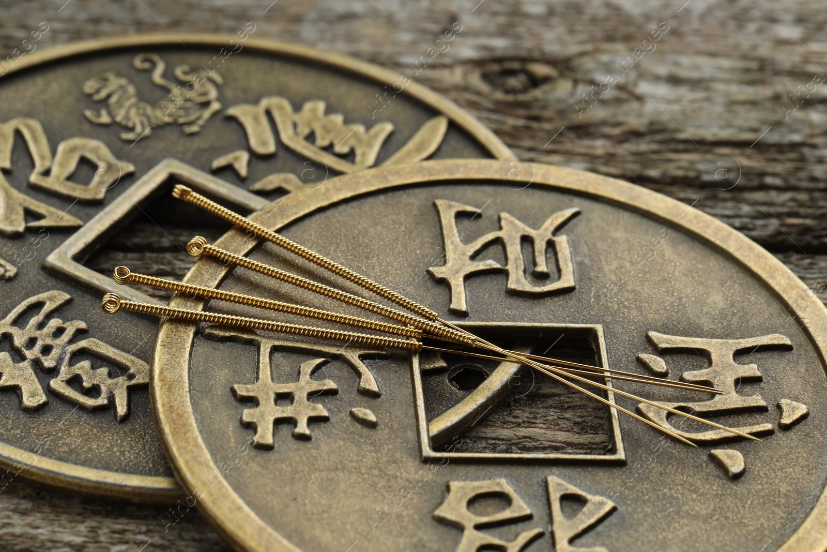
Query: Okay, and how long is the raised chinese character relief at <322, 139>? A rough figure will do.
Result: I'd guess 1 in.
Query: what is distance of the coiled needle handle at <255, 323> to the camera
A rough figure will do.
Result: The depth is 4 in.
